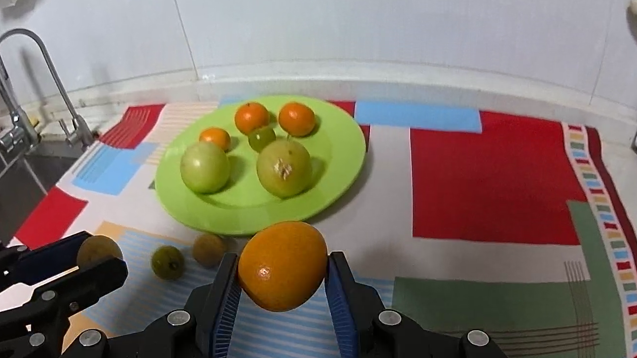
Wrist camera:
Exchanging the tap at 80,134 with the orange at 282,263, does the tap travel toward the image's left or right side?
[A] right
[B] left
[A] right
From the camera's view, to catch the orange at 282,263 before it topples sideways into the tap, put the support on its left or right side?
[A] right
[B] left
[B] left
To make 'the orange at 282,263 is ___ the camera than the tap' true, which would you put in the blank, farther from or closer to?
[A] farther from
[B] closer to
[B] closer to
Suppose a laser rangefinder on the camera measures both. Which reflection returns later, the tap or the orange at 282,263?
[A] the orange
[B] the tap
[B] the tap
